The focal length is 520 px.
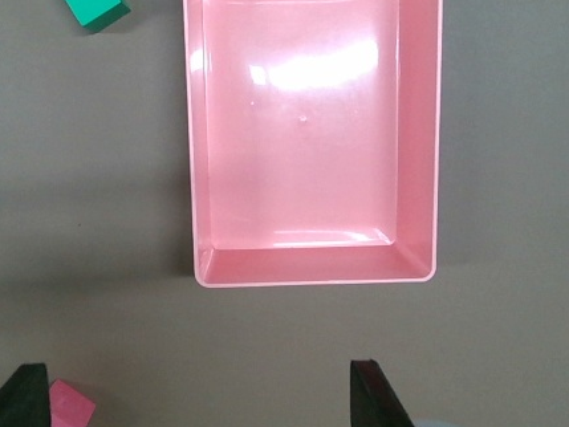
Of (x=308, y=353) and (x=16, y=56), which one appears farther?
(x=308, y=353)

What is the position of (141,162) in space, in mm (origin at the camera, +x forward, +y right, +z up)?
(583, -167, 60)

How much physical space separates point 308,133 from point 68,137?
0.278 meters

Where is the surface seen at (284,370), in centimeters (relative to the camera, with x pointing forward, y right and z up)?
(65.2, -0.2, -19.4)

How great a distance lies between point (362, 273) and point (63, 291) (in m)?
0.357

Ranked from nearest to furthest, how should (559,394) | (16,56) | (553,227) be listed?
(16,56)
(553,227)
(559,394)

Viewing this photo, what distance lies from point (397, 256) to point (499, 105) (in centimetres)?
20.9

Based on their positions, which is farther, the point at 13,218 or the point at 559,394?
the point at 559,394

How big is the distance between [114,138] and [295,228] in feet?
0.773

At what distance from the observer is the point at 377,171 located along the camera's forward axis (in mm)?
605

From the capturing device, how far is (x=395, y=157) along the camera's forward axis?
601 mm

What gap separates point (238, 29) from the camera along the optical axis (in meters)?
0.559

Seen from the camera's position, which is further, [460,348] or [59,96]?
[460,348]

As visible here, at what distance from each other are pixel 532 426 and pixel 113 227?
58.0cm

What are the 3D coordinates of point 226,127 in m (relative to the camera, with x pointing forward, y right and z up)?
(0.582, -0.068, 0.098)

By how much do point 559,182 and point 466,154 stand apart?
0.115 meters

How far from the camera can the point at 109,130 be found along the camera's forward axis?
1.876 ft

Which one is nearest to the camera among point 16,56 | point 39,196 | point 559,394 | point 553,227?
point 16,56

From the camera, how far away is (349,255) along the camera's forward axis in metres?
0.593

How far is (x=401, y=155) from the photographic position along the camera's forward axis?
1.939ft

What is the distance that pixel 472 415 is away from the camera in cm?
68.3

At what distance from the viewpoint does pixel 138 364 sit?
2.087ft

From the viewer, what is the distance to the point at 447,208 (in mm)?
623
